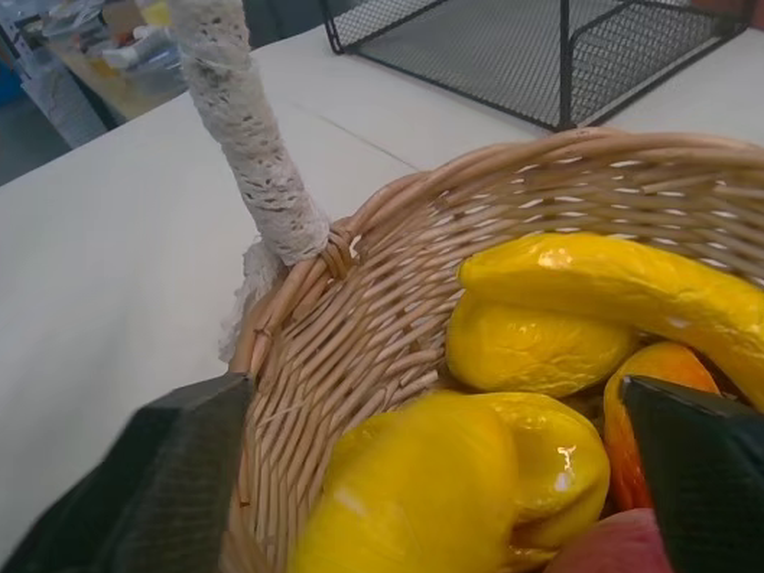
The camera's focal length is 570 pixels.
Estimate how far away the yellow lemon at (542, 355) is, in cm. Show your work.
Actual size ~ 5.9 cm
Endpoints: (448, 335), (612, 370)
Size in pixels = sqrt((612 - 448)**2 + (370 - 335)**2) = 168 px
Depth = focal length * actual size / size in pixels = 570 * 5.9 / 168 = 20.0 cm
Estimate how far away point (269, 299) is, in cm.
18.0
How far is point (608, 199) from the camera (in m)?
0.214
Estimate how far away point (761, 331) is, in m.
0.175
